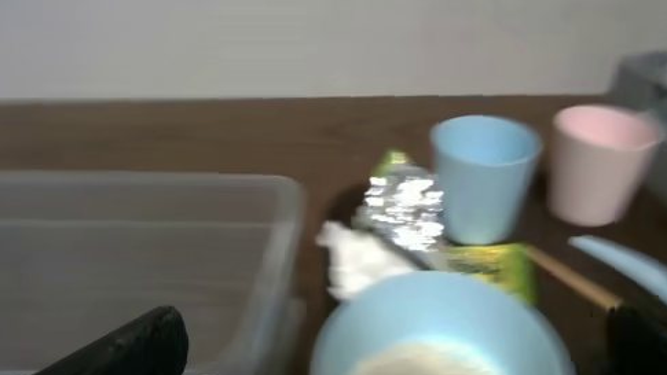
The longest visible dimension of the pinkish cup is 10.0cm.
From where the picture was taken, the pinkish cup is about 34.8cm away.
